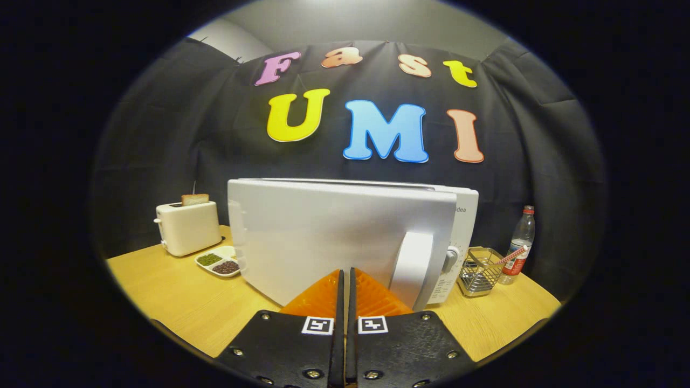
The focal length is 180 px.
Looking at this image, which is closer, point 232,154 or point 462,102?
point 462,102

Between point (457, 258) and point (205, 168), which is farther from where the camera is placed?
point (205, 168)

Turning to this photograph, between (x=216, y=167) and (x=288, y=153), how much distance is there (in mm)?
441

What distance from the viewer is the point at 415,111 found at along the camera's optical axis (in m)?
0.635

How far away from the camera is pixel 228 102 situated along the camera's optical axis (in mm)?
695

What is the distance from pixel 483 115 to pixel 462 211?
80.3 cm

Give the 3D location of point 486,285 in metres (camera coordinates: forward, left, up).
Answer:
(0.248, -0.287, -0.207)

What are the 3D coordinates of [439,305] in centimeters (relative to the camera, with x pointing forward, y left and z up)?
(25.5, -17.1, -23.3)

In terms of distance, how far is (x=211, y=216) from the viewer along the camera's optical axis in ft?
1.438

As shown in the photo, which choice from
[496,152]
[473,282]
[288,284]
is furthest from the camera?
[496,152]

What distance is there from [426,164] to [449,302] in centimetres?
57.1

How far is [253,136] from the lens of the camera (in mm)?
717

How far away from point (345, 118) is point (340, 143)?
0.441 feet

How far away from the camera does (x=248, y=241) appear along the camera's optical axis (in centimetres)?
22.3

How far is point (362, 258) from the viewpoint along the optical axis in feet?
0.473

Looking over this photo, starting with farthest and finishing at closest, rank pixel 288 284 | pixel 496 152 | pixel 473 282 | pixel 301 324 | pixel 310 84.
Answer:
pixel 310 84 → pixel 496 152 → pixel 473 282 → pixel 288 284 → pixel 301 324

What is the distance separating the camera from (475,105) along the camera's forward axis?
0.583 m

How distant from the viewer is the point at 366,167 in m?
0.690

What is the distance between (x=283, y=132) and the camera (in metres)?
0.709

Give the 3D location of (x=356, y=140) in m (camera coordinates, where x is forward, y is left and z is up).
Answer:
(0.677, -0.019, 0.281)

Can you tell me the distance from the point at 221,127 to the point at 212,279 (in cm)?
90.2

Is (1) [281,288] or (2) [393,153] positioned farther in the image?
(2) [393,153]

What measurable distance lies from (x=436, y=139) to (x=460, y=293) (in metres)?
0.643
